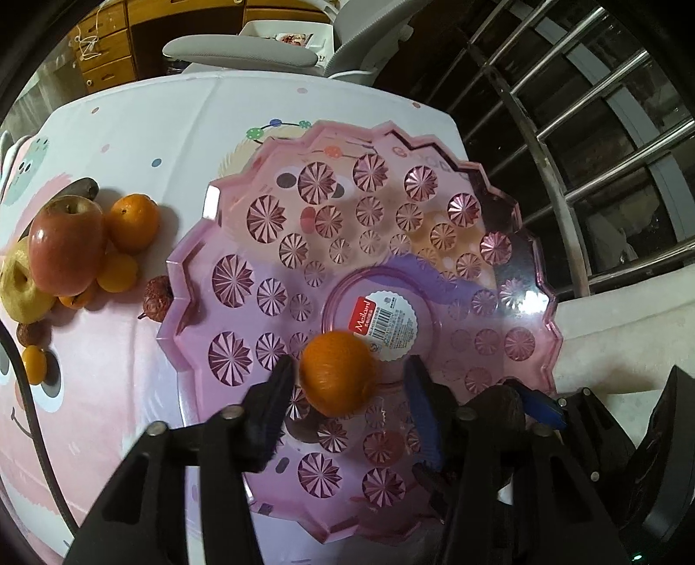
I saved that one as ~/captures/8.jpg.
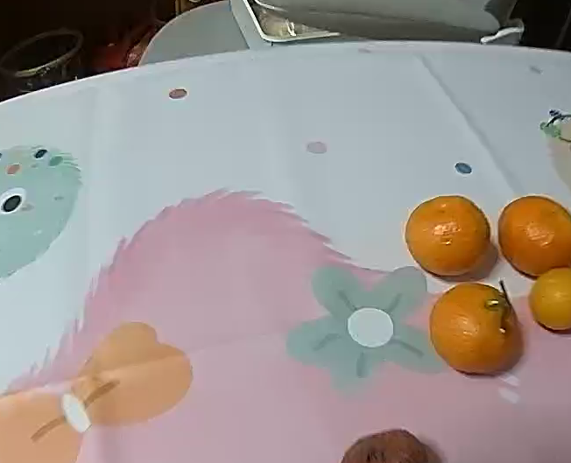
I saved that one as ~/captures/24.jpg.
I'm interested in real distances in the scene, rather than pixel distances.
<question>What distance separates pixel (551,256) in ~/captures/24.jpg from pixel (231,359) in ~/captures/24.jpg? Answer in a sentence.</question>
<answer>Pixel (551,256) in ~/captures/24.jpg and pixel (231,359) in ~/captures/24.jpg are 6.4 inches apart.</answer>
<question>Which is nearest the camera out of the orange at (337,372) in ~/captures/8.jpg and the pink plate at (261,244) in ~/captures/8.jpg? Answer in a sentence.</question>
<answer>In the depth comparison of the orange at (337,372) in ~/captures/8.jpg and the pink plate at (261,244) in ~/captures/8.jpg, the closer one is the orange.</answer>
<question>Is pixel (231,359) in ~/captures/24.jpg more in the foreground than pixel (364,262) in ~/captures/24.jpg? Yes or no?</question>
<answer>yes</answer>
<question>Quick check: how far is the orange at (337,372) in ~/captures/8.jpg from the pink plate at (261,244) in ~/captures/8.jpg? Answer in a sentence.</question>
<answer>The pink plate at (261,244) in ~/captures/8.jpg lies at a distance from the orange at (337,372) in ~/captures/8.jpg of about 3.8 inches.</answer>
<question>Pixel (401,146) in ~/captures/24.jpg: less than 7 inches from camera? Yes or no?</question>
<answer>no</answer>
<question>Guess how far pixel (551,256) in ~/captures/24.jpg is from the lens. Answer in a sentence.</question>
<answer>Pixel (551,256) in ~/captures/24.jpg sits 9.7 inches from the camera.</answer>
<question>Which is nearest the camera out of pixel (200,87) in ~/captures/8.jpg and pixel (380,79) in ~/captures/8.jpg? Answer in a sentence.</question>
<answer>In the comparison between pixel (200,87) in ~/captures/8.jpg and pixel (380,79) in ~/captures/8.jpg, the closer to the camera is pixel (200,87) in ~/captures/8.jpg.</answer>
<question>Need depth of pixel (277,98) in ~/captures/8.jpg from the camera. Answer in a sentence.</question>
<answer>Pixel (277,98) in ~/captures/8.jpg appears at a camera distance of 9.1 inches.</answer>
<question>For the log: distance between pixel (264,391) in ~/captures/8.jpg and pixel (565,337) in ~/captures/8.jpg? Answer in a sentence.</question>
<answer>A straight line from pixel (264,391) in ~/captures/8.jpg to pixel (565,337) in ~/captures/8.jpg would be 8.9 inches long.</answer>
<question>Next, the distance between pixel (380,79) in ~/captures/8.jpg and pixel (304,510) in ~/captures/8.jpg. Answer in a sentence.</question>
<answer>The distance of pixel (380,79) in ~/captures/8.jpg from pixel (304,510) in ~/captures/8.jpg is about 34.8 inches.</answer>
